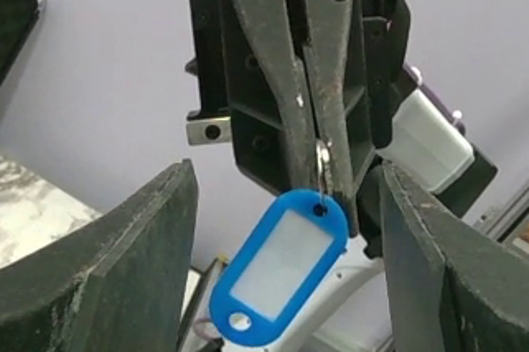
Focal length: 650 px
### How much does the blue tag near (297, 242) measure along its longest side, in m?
0.044

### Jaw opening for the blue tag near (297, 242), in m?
0.021

